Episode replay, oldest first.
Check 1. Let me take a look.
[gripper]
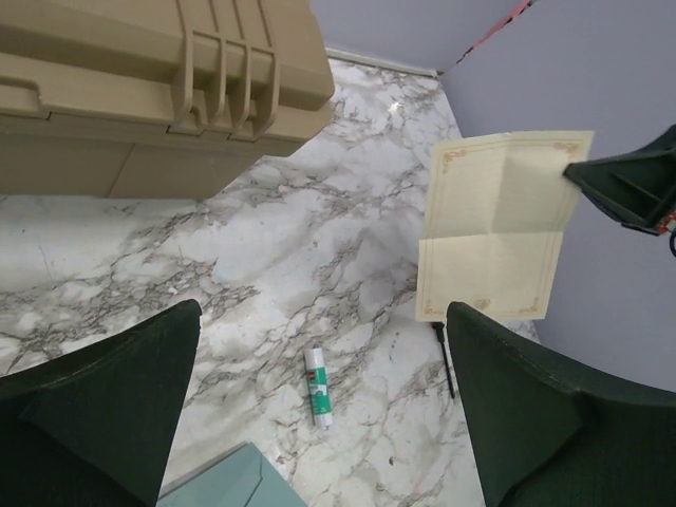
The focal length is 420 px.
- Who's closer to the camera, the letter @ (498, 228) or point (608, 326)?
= letter @ (498, 228)
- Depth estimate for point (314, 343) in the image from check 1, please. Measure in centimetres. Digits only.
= 47.3
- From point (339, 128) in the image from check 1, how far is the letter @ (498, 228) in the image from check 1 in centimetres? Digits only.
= 31.1
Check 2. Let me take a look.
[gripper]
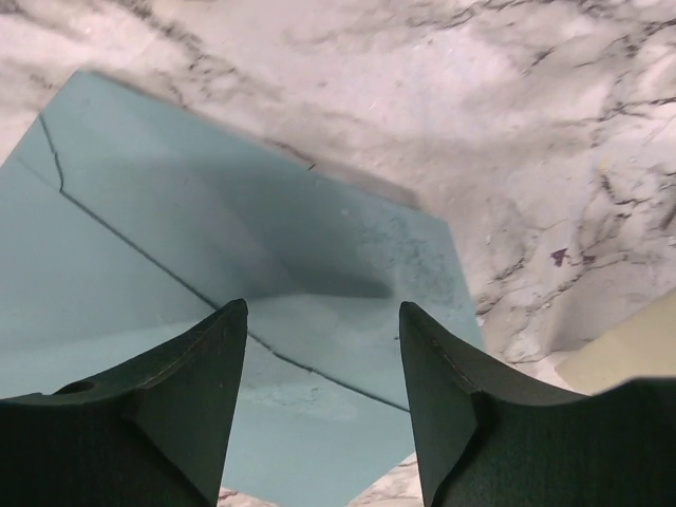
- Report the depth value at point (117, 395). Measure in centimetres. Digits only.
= 6.6
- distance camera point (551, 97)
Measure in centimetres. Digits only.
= 14.4
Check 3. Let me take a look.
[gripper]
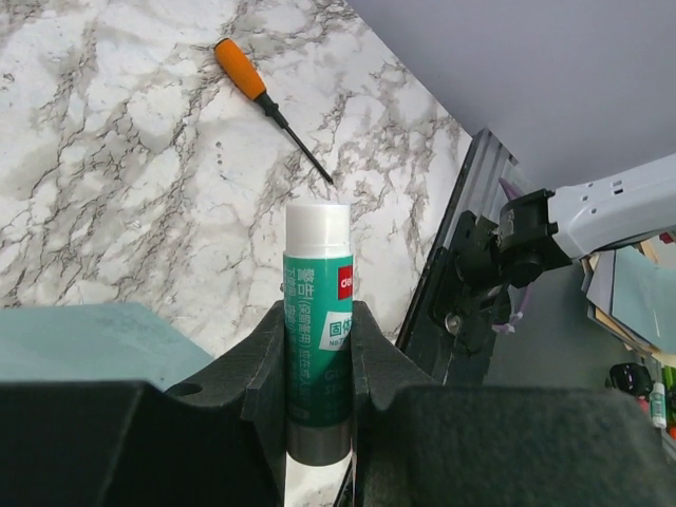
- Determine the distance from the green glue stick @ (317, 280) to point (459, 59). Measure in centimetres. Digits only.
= 65.6
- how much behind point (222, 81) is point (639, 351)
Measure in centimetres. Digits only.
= 26.5
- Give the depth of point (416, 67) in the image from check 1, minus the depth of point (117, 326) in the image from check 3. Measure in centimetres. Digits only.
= 51.0
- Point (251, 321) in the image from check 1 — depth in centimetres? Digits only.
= 43.3
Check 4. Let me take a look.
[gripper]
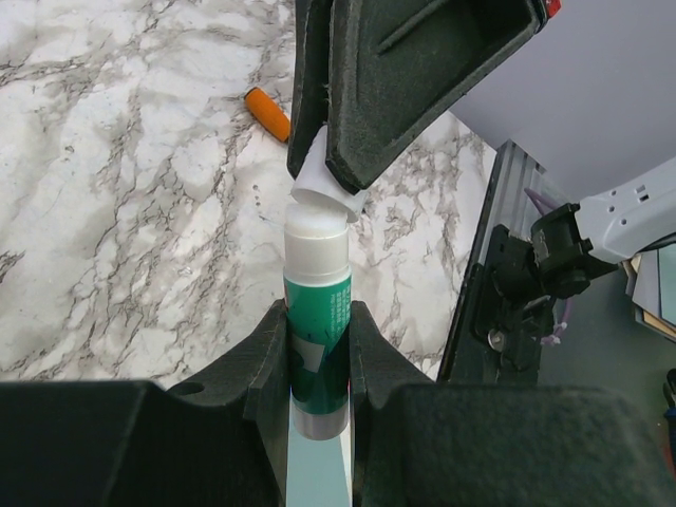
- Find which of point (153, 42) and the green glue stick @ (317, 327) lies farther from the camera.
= point (153, 42)
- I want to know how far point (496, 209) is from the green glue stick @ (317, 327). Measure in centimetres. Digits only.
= 58.3
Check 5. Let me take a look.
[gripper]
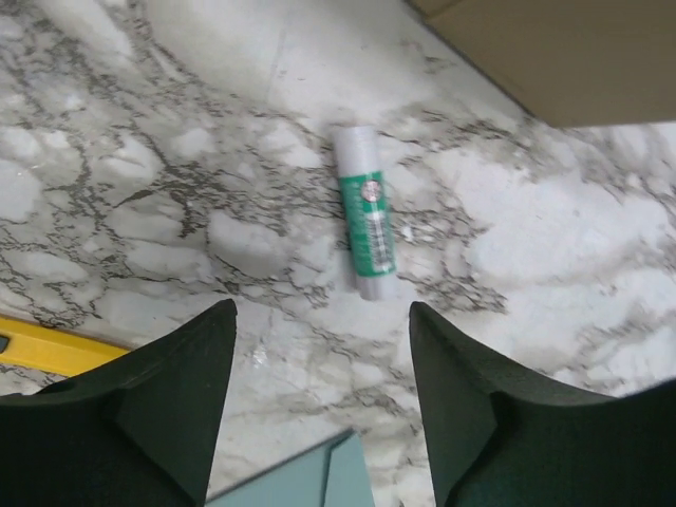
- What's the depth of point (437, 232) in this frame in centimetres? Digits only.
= 22.7
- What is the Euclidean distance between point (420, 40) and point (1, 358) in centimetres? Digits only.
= 22.3
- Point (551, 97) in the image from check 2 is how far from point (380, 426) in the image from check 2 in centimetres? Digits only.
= 16.7
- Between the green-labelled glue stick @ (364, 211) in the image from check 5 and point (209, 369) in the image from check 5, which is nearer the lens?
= point (209, 369) in the image from check 5
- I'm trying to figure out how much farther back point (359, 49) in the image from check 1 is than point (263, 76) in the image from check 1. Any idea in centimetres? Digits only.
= 44.6
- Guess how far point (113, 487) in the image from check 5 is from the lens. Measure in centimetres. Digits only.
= 6.9
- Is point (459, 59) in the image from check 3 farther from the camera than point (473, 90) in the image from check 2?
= yes
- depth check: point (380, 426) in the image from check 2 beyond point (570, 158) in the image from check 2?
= yes
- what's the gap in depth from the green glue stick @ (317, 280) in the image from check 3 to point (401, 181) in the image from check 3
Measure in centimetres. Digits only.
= 45.1
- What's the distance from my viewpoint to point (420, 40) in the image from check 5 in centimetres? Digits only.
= 20.3
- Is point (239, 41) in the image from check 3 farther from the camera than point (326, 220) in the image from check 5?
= yes
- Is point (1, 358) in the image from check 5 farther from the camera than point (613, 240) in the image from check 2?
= no
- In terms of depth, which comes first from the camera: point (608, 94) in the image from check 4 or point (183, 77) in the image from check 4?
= point (183, 77) in the image from check 4
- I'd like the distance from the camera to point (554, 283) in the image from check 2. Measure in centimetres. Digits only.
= 18.9
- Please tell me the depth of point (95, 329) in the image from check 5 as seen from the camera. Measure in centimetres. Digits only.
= 16.6
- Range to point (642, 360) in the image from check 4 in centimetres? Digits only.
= 65.5
